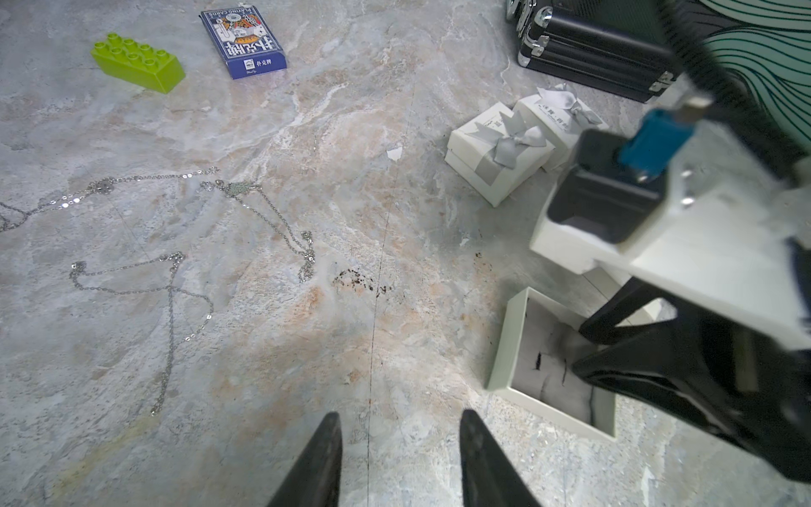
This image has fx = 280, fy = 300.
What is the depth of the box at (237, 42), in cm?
31.6
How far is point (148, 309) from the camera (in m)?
0.194
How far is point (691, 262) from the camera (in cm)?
10.2
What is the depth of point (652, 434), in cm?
20.8
